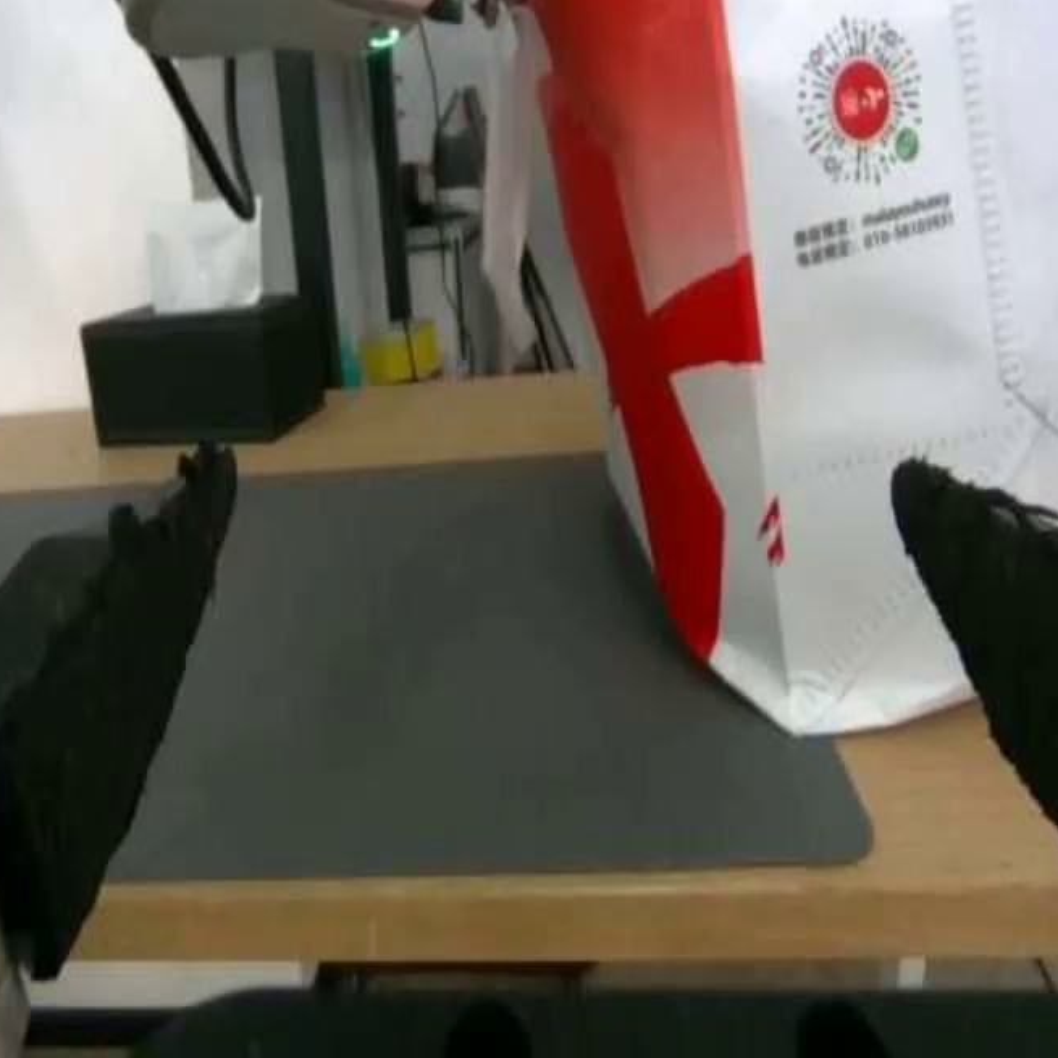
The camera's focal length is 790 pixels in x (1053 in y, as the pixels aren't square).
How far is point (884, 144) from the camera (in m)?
0.30
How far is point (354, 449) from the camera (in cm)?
73.4
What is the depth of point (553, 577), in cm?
49.1
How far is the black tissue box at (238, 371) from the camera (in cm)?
78.3
